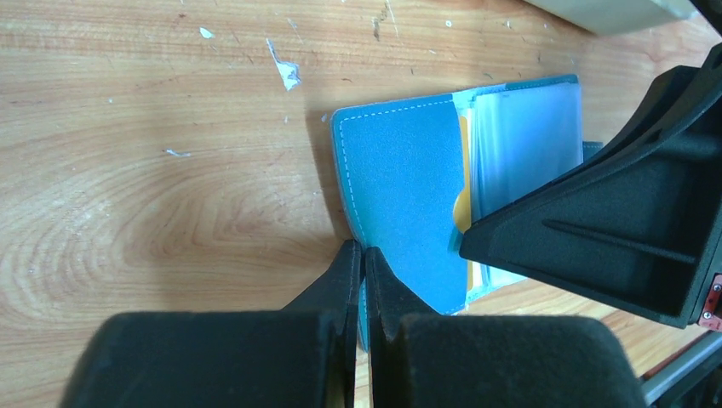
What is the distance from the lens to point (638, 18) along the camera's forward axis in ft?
0.645

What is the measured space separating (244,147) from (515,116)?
0.130 meters

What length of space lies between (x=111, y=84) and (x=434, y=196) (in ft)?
0.398

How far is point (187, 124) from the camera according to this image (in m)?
0.118

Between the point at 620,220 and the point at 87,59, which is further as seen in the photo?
the point at 620,220

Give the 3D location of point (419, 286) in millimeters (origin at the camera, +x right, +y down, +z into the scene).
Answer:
(23, 35, 163)

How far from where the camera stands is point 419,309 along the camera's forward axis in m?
0.082

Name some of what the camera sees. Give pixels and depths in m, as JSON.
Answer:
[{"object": "worktop", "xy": [170, 170], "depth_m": 0.117}]

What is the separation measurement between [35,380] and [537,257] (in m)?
0.174

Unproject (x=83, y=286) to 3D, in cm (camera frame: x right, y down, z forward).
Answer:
(-8.5, 2.4, 10.9)

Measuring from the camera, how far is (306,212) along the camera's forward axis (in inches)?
5.56

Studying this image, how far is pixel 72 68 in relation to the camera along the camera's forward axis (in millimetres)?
102

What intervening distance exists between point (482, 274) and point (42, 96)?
18.0 centimetres

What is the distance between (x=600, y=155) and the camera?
15.4 centimetres

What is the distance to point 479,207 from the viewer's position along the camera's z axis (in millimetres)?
174

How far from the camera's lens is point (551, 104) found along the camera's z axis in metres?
0.192

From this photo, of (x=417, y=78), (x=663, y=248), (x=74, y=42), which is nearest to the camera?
(x=74, y=42)

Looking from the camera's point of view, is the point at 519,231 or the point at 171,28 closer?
the point at 171,28
